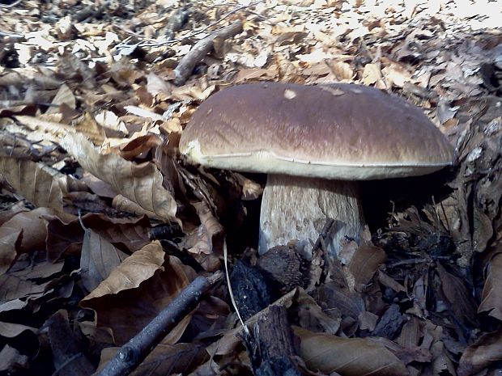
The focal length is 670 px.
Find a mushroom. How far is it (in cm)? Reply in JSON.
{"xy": [313, 150], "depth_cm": 33.6}
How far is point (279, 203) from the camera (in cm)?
40.1
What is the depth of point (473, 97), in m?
0.46
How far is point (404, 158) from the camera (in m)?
0.34
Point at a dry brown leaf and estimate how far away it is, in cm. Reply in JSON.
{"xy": [125, 177], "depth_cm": 38.8}
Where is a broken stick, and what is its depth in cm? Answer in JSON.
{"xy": [202, 52], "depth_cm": 64.9}
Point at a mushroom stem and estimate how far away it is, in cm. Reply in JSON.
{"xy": [308, 212], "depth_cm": 39.7}
